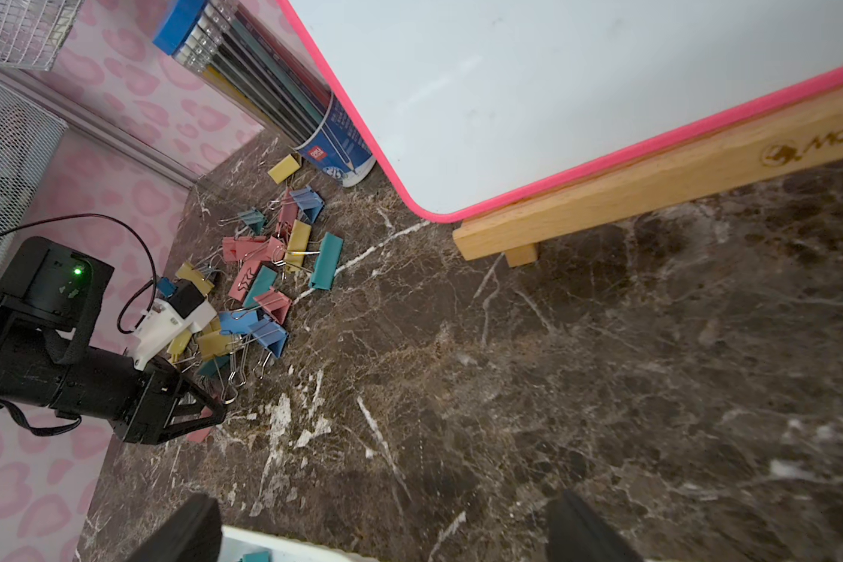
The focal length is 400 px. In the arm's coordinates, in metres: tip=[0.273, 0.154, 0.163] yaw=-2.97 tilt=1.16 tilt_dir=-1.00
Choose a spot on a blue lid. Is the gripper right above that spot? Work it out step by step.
Blue lid: at (186, 8)
Where the gripper would land: (590, 536)
Gap right in the picture ≈ -0.128 m
Gap up in the picture ≈ 0.299 m
Picture right, in the arm's axes = (cos(yaw), sin(yaw)) = (cos(-2.97), sin(-2.97)) = (-0.985, -0.171)
Picture up, in the arm's axes = (-sin(yaw), cos(yaw)) = (0.171, -0.985)
Move = gap right × picture right + gap up × picture up = -0.128 × (-0.985, -0.171) + 0.299 × (0.171, -0.985) = (0.177, -0.273) m
Goal = tip + move = (0.273, 0.154) + (0.177, -0.273) = (0.450, -0.119) m
Distance to move = √(0.177² + (-0.273)²) = 0.325 m
Lined up (within 0.02 m)? 0.325 ≥ 0.02, so no
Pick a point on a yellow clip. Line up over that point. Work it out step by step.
Yellow clip: at (298, 242)
Where the gripper would land: (590, 536)
Gap right in the picture ≈ -0.230 m
Gap up in the picture ≈ 0.264 m
Picture right, in the arm's axes = (cos(yaw), sin(yaw)) = (cos(-2.97), sin(-2.97)) = (-0.985, -0.171)
Picture up, in the arm's axes = (-sin(yaw), cos(yaw)) = (0.171, -0.985)
Move = gap right × picture right + gap up × picture up = -0.230 × (-0.985, -0.171) + 0.264 × (0.171, -0.985) = (0.272, -0.221) m
Goal = tip + move = (0.273, 0.154) + (0.272, -0.221) = (0.545, -0.067) m
Distance to move = √(0.272² + (-0.221)²) = 0.350 m
Already lined up (within 0.02 m)? 0.350 ≥ 0.02, so no
